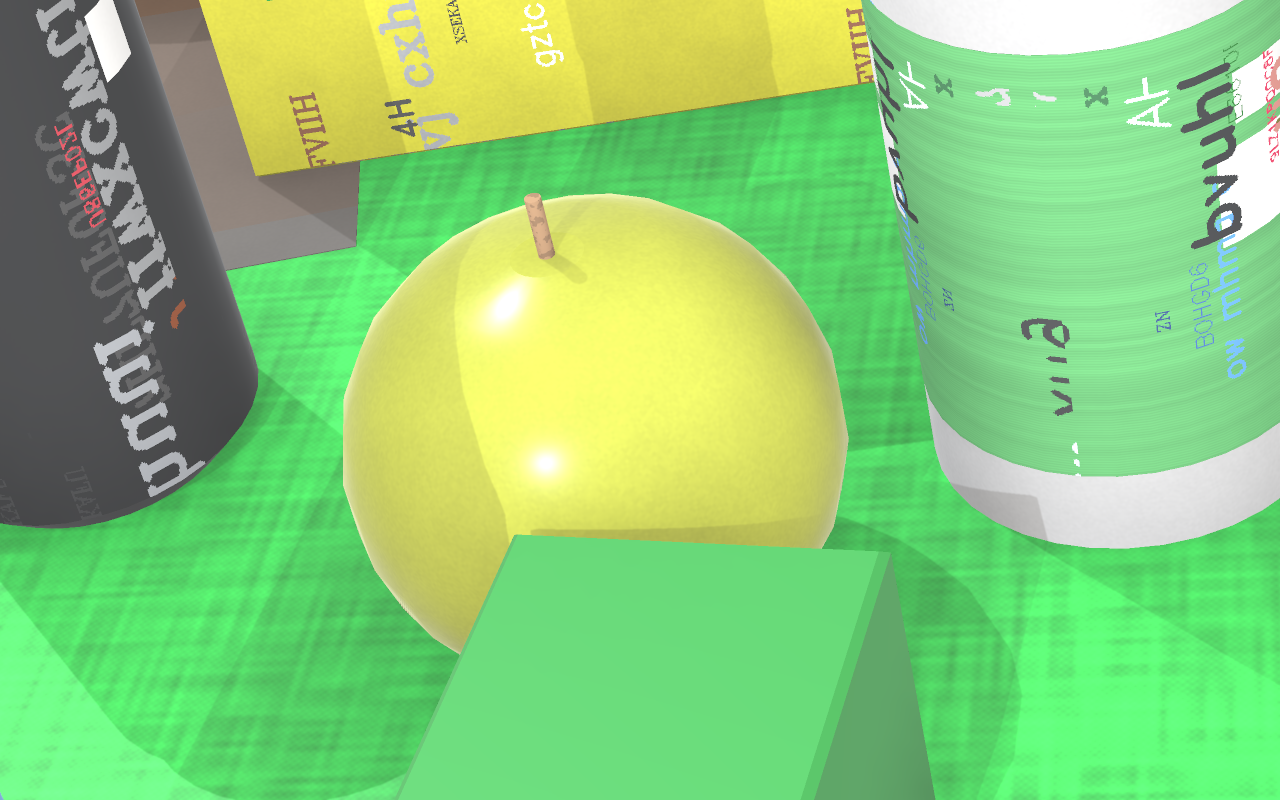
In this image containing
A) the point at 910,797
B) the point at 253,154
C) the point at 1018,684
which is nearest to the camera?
the point at 910,797

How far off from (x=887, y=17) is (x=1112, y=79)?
3.5 cm

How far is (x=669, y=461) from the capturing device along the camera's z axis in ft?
1.361

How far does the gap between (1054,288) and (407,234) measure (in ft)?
0.575

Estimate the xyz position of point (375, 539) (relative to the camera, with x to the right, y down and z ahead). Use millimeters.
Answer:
(-39, 21, 436)

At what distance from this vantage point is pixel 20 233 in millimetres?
475

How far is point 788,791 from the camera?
360 millimetres

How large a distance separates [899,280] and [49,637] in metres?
0.163

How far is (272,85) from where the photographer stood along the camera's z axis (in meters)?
0.584

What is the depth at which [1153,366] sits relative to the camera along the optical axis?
17.35 inches

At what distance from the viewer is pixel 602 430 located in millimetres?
413

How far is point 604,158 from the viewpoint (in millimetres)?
580

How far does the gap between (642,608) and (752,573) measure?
15 millimetres

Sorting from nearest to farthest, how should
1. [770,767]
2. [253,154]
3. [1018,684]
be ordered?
[770,767] < [1018,684] < [253,154]

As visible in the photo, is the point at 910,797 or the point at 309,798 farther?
the point at 309,798

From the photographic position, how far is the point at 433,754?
0.377 m

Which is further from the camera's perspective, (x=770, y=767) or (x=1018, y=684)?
(x=1018, y=684)

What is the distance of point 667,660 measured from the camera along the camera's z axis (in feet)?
1.256

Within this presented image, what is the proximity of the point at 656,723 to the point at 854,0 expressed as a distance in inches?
9.17

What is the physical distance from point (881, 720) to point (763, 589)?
2.3cm

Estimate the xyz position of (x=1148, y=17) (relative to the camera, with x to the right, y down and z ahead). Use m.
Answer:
(0.070, -0.053, 0.404)

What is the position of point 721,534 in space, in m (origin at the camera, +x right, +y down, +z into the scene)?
(0.012, 0.019, 0.420)
